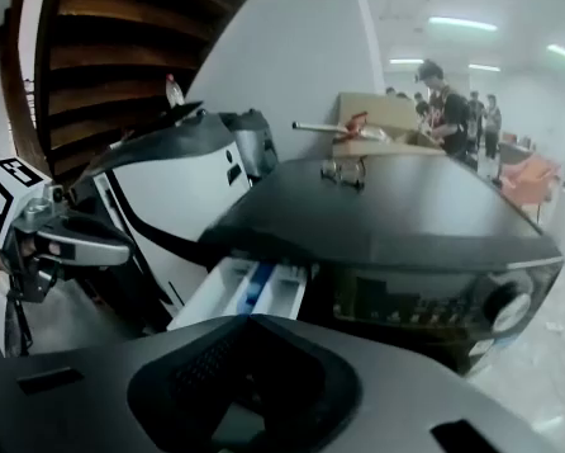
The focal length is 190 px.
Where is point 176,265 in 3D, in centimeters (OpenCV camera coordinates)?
(-35.5, 13.7, 57.9)

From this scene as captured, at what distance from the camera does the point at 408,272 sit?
0.20 metres

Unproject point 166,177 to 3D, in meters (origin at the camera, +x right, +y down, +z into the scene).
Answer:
(-0.318, -0.137, 0.457)

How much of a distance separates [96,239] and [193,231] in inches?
15.82

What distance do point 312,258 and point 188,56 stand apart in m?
1.85

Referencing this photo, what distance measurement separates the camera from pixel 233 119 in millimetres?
1046

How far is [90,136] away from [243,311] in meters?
1.63

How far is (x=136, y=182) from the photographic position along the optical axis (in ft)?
1.46

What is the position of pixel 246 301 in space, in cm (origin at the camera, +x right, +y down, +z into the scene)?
(-5.2, 11.2, 27.1)

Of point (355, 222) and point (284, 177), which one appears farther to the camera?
point (284, 177)

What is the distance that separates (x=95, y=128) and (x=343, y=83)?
6.196 ft

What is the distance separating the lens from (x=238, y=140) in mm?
1053

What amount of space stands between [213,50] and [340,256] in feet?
6.13

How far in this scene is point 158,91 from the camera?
45.12 inches

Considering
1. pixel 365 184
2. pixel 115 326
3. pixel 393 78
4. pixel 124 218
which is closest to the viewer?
pixel 365 184

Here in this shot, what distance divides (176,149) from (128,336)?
140.4 centimetres

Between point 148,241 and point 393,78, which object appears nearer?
point 148,241

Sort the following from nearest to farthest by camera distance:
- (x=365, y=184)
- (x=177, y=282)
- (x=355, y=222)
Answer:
(x=355, y=222) → (x=365, y=184) → (x=177, y=282)

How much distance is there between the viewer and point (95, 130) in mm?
881

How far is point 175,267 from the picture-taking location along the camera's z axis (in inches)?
22.91

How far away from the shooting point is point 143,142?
434mm

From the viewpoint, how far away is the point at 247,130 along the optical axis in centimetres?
106.3

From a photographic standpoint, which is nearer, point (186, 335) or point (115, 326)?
point (186, 335)
